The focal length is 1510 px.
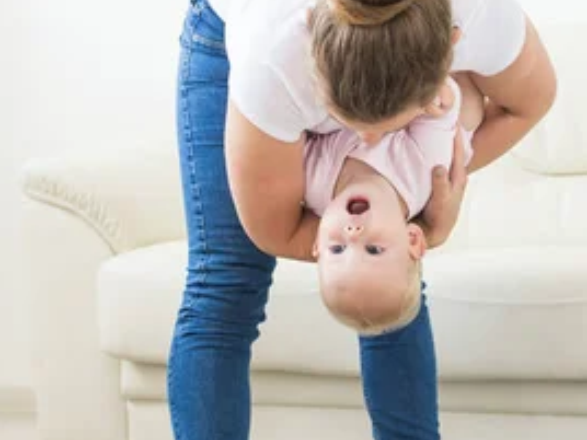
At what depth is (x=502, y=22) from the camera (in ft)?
5.48

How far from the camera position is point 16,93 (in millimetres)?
3588

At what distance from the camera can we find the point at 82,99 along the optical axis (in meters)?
3.54

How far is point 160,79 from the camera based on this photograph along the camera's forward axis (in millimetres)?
3474

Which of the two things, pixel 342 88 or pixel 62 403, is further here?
pixel 62 403

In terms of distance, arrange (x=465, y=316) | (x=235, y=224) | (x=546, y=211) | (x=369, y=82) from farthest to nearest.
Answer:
(x=546, y=211), (x=465, y=316), (x=235, y=224), (x=369, y=82)

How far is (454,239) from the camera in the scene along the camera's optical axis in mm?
2878

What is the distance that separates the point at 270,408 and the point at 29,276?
0.50 meters

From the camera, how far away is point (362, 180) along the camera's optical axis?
5.46ft

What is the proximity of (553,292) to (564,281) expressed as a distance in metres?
0.02

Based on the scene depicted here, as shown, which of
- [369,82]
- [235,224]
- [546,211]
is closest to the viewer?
[369,82]

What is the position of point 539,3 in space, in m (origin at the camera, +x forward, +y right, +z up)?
(3.21, 0.53, 0.46)

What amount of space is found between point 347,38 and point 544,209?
1.41 meters

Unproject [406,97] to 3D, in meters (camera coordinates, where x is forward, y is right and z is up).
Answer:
(1.53, 0.11, 0.12)

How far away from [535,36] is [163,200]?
106cm

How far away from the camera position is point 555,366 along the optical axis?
224cm

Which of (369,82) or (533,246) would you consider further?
(533,246)

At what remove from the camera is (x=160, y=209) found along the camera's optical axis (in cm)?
267

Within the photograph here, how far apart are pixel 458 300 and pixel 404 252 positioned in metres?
0.67

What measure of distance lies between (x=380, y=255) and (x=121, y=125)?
1953 millimetres

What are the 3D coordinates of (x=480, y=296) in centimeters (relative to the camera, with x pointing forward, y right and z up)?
(228, 28, -12)

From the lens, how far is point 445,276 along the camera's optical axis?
231 cm

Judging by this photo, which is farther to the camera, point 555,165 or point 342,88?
point 555,165
